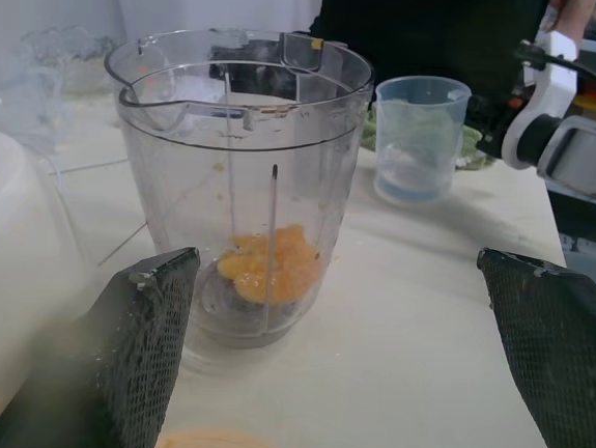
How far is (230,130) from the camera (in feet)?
0.536

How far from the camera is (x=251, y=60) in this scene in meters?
0.255

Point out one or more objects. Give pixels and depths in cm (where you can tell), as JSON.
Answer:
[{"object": "orange segments", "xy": [268, 270], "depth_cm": 22.8}, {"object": "clear plastic measuring cup", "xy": [418, 136]}]

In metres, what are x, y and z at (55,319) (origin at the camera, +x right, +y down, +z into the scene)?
(-0.104, 0.041, 0.172)

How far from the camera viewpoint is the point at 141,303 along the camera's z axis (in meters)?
0.066

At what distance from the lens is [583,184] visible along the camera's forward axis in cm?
33.5

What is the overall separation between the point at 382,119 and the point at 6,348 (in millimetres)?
351

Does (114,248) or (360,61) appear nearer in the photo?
(360,61)

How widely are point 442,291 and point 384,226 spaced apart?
92 mm

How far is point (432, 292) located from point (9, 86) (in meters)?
0.509

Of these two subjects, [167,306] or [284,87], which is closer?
[167,306]

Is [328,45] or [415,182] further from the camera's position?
[415,182]

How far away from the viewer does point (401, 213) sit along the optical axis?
0.421 meters

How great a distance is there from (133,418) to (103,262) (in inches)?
11.82

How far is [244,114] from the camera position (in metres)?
0.160

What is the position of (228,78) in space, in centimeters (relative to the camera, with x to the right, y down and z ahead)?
(-4.4, -9.2, 25.8)

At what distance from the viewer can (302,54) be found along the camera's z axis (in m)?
0.247

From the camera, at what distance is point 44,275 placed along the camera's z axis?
0.165 m
